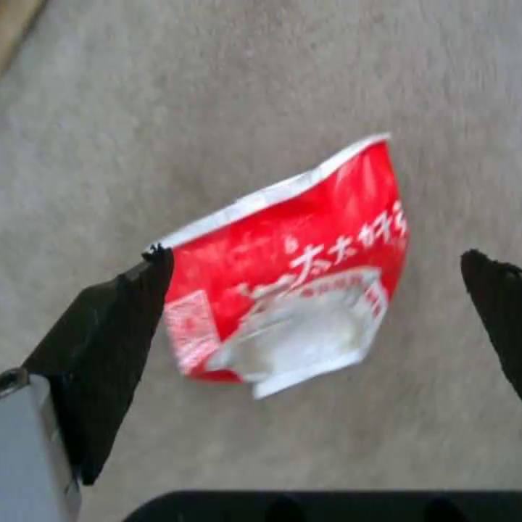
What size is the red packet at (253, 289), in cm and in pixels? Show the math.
Physical size: about 15.2 cm
Opposite edges: (165, 322), (409, 232)
Size in pixels = sqrt((409 - 165)^2 + (322 - 232)^2) = 260 px
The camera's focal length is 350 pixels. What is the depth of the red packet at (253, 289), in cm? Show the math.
Distance from the camera = focal length * physical size / size in pixels = 350 * 15.2 / 260 = 20.5 cm
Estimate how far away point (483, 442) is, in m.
0.224
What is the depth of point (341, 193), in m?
0.214
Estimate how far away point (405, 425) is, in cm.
22.4
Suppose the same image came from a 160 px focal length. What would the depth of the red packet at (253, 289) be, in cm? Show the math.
Distance from the camera = focal length * physical size / size in pixels = 160 * 15.2 / 260 = 9.4 cm
